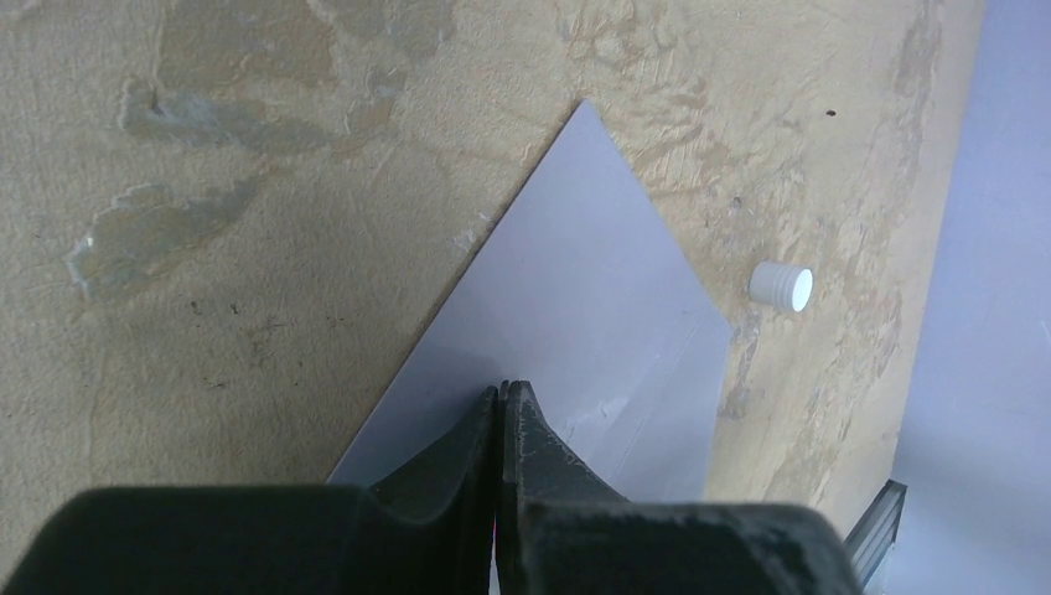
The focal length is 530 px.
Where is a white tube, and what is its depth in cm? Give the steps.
Location: (782, 282)
Endpoints: (750, 279), (810, 291)
Size in the image = sqrt((810 - 750)^2 + (291 - 279)^2) = 61 px
True size: about 2.7 cm
Depth = focal length * true size / size in the image = 530 * 2.7 / 61 = 23.5 cm
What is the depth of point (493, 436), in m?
0.117
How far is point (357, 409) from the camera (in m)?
0.126
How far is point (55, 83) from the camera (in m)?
0.080
